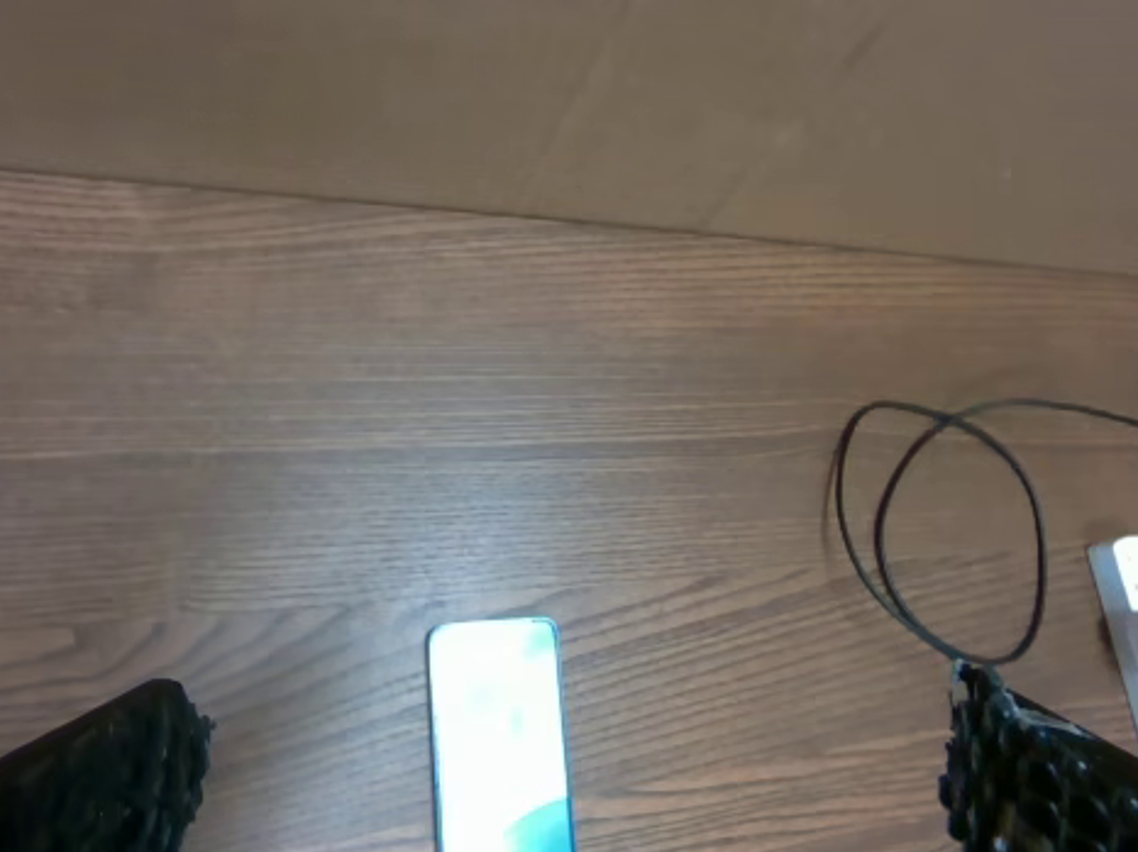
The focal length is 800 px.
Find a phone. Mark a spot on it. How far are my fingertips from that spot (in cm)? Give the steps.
Where the fingertips would meet: at (575, 721), depth ≈ 9.5 cm
Phone: at (496, 692), depth ≈ 45.3 cm
Ahead = object depth − fingertip depth = 45.3 − 9.5 = 35.8 cm
Right of the fingertips ≈ -4.8 cm
Down from the fingertips ≈ 11.0 cm
Straight-line distance = √(ahead² + right² + down²) = √(35.8² + (-4.8)² + 11.0²) = 37.8 cm
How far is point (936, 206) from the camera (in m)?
0.609
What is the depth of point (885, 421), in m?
0.620
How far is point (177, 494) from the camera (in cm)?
42.9
